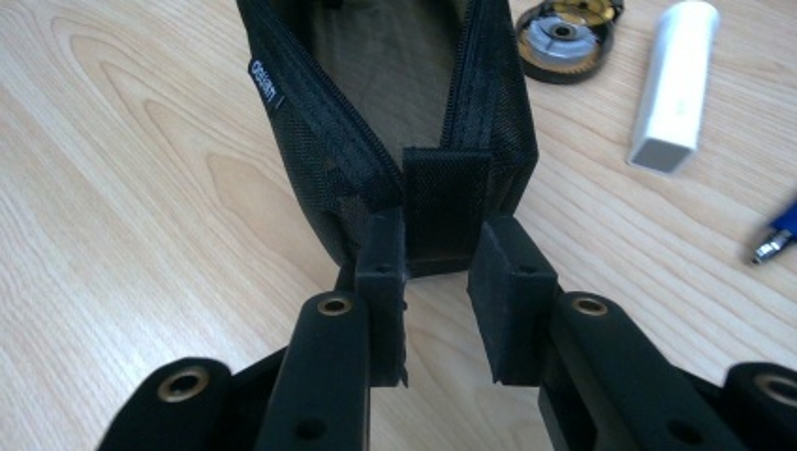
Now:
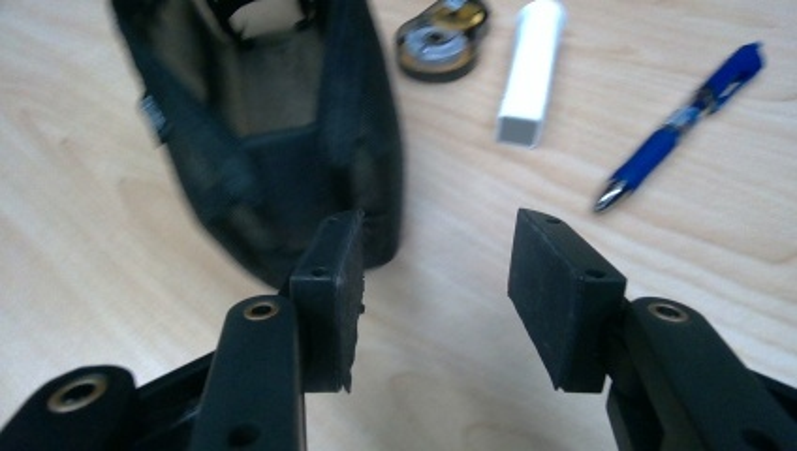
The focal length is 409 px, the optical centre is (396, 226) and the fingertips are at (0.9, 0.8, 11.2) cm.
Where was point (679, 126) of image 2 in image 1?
out of view
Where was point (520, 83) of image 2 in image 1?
[668, 100]
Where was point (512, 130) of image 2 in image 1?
[653, 154]
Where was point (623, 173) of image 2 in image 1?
[784, 222]
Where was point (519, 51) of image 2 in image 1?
[667, 61]
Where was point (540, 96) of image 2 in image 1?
[694, 119]
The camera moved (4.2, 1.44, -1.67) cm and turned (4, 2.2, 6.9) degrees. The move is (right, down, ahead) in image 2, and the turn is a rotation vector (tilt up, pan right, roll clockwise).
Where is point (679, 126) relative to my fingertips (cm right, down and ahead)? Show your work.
In image 1: out of view, so can't triangulate
Depth by eye: about 18.9 cm
Right of the camera = (x - centre x) * depth / focal length = (679 - 396) * 18.9 / 409 = 13.1 cm
Down from the camera = (y - centre y) * depth / focal length = (126 - 226) * 18.9 / 409 = -4.6 cm
From the fingertips = (right, down, depth) - fingertips = (13.1, -4.6, 18.9) - (0.9, 0.8, 11.2) = (12.2, -5.4, 7.7) cm
Between the fingers? no
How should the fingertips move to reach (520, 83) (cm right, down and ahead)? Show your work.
In image 1: (668, 100)
Lens distortion: small
Without the rotation = (668, 100) rotated by (-4, -2.2, -6.9) degrees = (626, 104)
Disparity in x = 626 - 520 = 106 px
Pixels from centre = 626 - 396 = 230 px
Depth = (focal length * move right - pixels from centre * move ahead) / disparity = (409 * 4.2 - 230 * (-1.67)) / 106 = (1717.8 - (-384.1)) / 106 = 2101.9 / 106 = 19.8 cm
Right of the camera = (x - centre x) * depth / focal length = (520 - 396) * 19.8 / 409 = 6.0 cm
Down from the camera = (y - centre y) * depth / focal length = (83 - 226) * 19.8 / 409 = -6.9 cm
From the fingertips = (right, down, depth) - fingertips = (6.0, -6.9, 19.8) - (0.9, 0.8, 11.2) = (5.1, -7.7, 8.6) cm
Between the fingers? no
